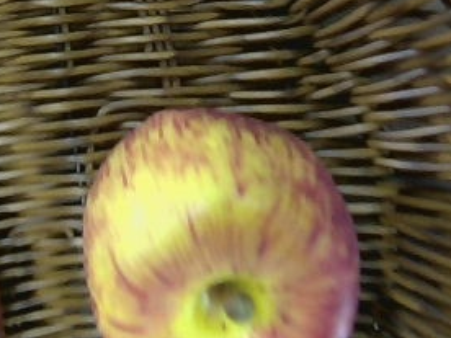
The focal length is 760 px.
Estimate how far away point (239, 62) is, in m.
0.235
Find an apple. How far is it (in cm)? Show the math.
Position in the image: (223, 244)
Opposite edges: (85, 263), (358, 263)
Apparent size = 358 - 85 = 273 px
Actual size ≈ 7.2 cm
Distance from the camera = focal length * actual size / apparent size = 760 * 7.2 / 273 = 20.0 cm
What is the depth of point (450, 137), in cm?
22.1
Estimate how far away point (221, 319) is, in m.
0.193
